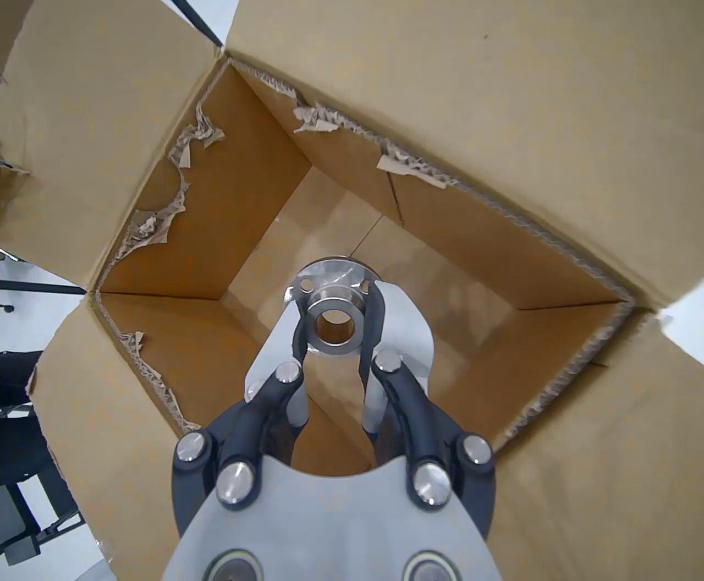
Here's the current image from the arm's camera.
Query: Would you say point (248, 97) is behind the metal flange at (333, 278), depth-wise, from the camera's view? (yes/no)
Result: Yes
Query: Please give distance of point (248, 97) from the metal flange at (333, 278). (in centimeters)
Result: 19.0 cm
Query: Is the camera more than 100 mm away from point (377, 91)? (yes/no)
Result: Yes
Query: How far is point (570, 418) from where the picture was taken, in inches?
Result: 4.6 in
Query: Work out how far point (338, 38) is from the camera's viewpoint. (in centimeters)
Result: 15.2 cm
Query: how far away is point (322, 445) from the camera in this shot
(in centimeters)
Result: 26.2 cm
